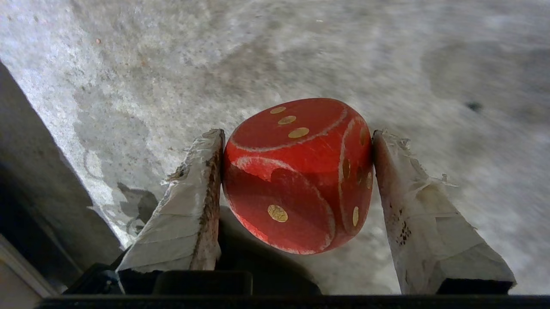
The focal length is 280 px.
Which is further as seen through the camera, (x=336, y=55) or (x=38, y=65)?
(x=38, y=65)

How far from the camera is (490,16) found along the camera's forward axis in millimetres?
263

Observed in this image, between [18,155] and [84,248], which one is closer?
[18,155]

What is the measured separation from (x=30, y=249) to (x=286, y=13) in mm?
1228

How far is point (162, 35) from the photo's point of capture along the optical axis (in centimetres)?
37.3

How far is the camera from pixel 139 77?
423 millimetres

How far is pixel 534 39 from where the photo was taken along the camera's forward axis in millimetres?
263

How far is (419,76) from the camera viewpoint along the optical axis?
311 millimetres

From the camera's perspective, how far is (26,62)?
1.559 ft

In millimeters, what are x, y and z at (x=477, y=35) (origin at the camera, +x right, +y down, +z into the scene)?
(201, -122, 274)

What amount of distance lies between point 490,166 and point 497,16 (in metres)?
0.18

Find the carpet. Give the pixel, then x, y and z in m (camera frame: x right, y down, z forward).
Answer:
(215, 64), at (-0.082, -0.127, 0.375)

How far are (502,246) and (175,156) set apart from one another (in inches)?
21.36

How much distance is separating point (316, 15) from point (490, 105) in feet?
0.72

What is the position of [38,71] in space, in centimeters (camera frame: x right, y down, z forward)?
(-41.1, -15.1, 47.8)

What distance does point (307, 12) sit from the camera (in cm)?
30.7

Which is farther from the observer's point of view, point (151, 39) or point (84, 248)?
point (84, 248)

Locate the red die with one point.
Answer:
[300,176]

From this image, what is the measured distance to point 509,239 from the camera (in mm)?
401
